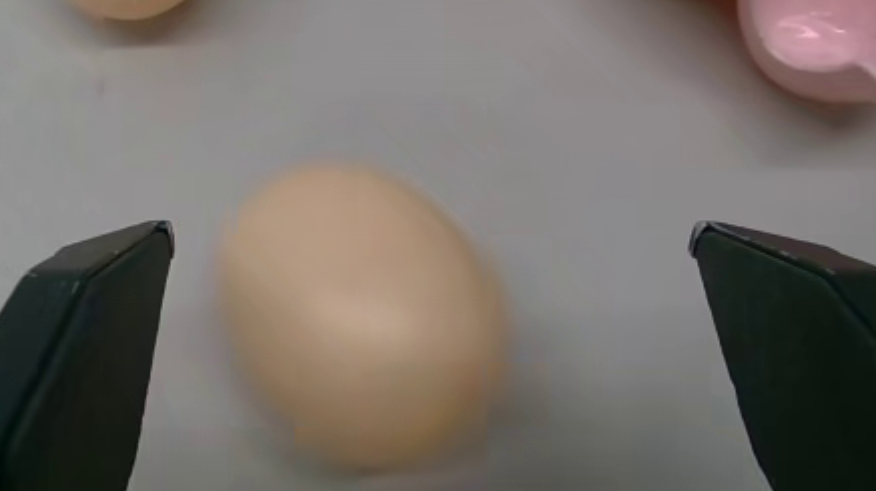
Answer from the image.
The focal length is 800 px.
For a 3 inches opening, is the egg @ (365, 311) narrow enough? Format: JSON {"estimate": true}
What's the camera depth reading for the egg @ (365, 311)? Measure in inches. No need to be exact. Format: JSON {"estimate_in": 4}
